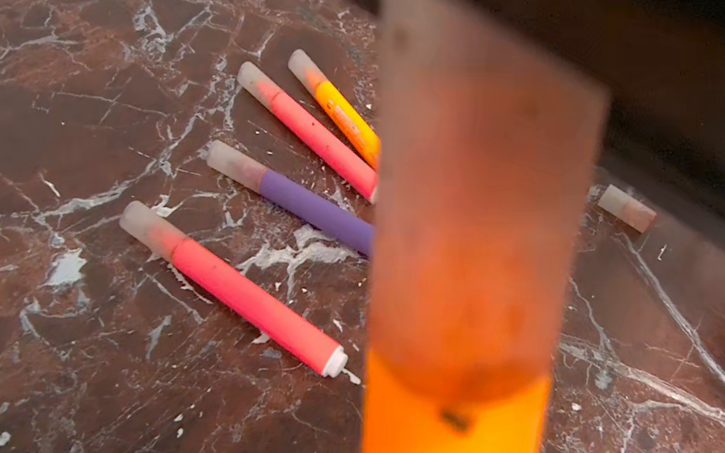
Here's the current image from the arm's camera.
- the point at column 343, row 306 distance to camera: 263 mm.
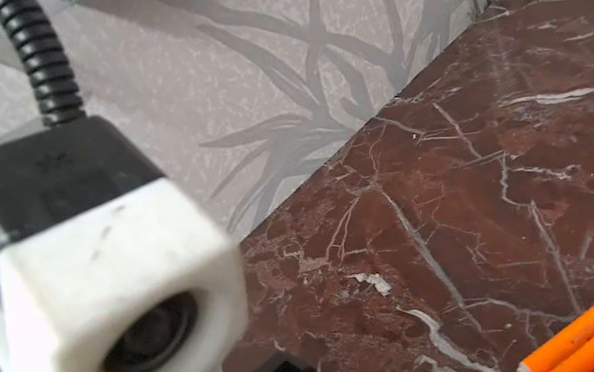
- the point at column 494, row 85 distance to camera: 593 mm.
